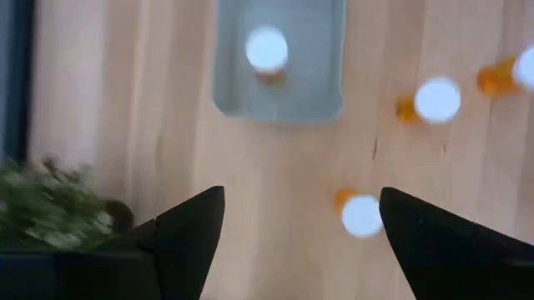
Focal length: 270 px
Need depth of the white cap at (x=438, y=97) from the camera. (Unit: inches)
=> 11.6 in
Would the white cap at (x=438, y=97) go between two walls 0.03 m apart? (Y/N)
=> N
